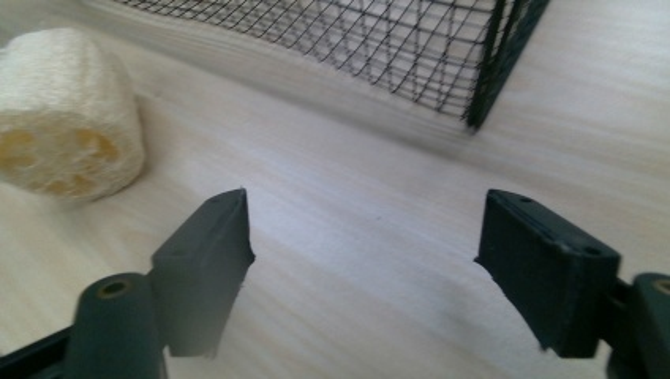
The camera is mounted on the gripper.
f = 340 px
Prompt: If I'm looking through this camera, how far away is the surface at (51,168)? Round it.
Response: approximately 16 cm

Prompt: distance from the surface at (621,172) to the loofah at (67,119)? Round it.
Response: approximately 24 cm

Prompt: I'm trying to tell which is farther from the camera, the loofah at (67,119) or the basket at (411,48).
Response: the basket

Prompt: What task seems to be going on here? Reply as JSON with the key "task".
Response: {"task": "possibly picking up an item from the table, perhaps to put it in a container; the gripper is open and empty"}

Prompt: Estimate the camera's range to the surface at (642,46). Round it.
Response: approximately 17 cm

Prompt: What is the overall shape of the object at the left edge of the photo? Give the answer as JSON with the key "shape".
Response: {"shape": "cylinder"}

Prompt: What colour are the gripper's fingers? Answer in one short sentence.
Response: The gripper's fingers are black.

